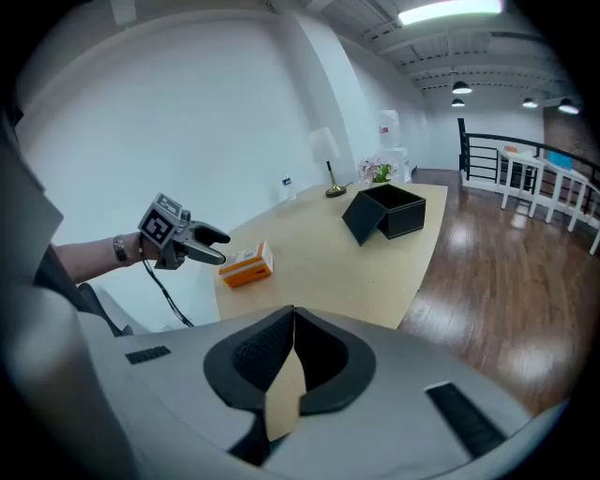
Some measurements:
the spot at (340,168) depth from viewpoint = 126 cm
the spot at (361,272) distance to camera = 31 cm
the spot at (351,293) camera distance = 27 cm
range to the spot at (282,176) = 105 cm
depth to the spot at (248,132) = 82 cm
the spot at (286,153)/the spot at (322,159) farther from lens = The spot at (286,153)
